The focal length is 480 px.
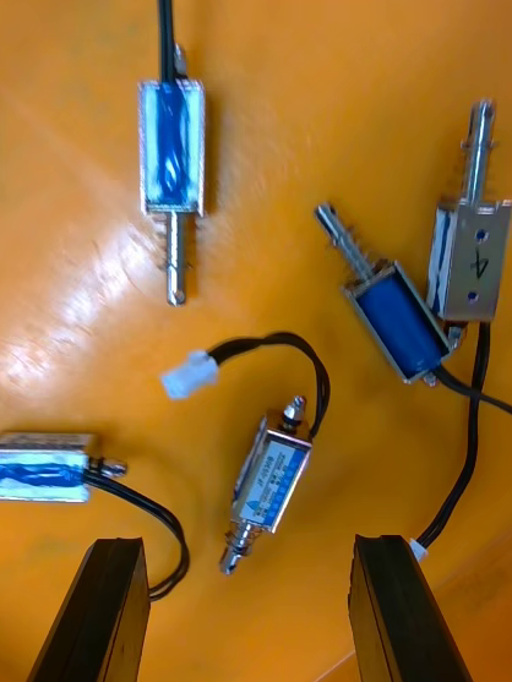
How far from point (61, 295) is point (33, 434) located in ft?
0.138

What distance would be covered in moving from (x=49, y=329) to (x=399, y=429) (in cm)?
10.6

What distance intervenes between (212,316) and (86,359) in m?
0.039

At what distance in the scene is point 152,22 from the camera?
117mm

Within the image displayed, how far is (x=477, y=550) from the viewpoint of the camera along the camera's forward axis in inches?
6.05

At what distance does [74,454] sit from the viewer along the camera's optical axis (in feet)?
0.430

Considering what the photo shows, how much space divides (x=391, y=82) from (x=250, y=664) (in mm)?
186

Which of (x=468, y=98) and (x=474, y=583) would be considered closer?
(x=468, y=98)

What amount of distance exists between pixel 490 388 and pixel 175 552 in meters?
0.109

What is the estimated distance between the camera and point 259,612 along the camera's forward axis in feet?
0.529

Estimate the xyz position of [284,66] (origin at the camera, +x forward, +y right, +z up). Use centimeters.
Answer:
(11.9, 0.7, 6.9)

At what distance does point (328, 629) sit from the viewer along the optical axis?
16.2 cm

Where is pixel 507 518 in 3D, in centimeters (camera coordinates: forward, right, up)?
(15.1, 7.8, -5.5)

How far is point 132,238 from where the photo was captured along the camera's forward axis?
0.427ft

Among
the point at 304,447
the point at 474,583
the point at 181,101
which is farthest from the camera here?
the point at 474,583

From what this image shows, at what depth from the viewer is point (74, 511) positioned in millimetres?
152

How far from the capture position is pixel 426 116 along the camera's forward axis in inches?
4.78

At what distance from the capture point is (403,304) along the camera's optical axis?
0.123 m

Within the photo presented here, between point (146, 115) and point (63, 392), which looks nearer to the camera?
point (146, 115)

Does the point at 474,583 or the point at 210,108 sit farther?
the point at 474,583

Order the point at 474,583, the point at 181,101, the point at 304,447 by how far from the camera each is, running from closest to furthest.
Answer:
the point at 181,101 → the point at 304,447 → the point at 474,583

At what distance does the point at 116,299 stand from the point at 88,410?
0.035m

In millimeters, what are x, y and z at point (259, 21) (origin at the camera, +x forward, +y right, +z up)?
(116, 1, 80)
